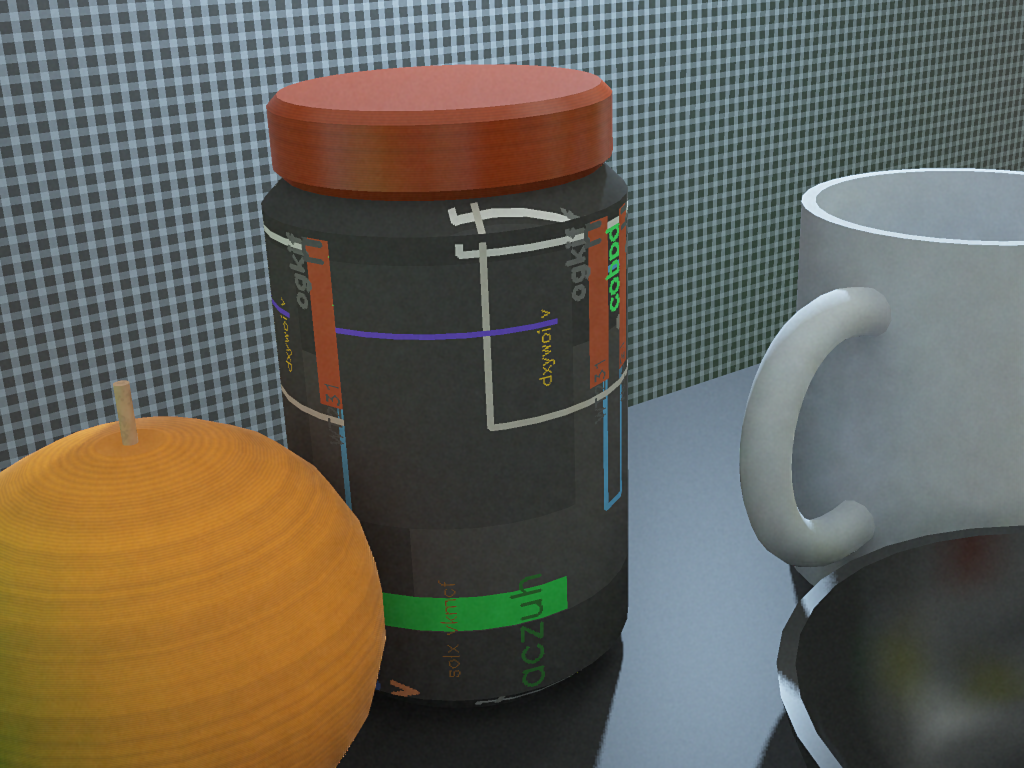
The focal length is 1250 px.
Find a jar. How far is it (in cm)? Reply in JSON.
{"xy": [462, 358], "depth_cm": 21.6}
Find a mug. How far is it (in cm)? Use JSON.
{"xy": [904, 375], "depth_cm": 25.3}
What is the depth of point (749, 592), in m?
0.286
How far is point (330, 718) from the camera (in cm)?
19.5
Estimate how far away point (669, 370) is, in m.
0.838
